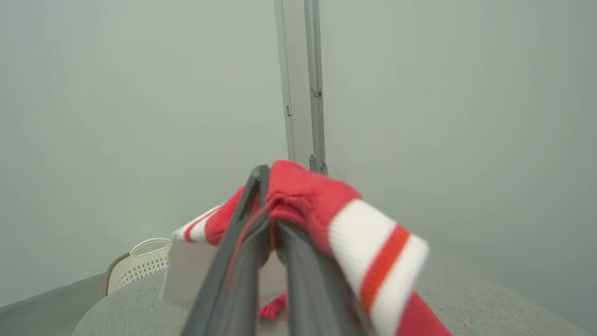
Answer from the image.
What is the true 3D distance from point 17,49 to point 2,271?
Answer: 46.0 centimeters
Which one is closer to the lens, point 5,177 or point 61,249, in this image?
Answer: point 5,177
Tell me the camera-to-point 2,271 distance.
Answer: 58.3 centimeters
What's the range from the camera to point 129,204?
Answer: 68.3 centimeters
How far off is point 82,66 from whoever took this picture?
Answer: 52.6 centimeters
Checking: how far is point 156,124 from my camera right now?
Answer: 64.4 centimeters
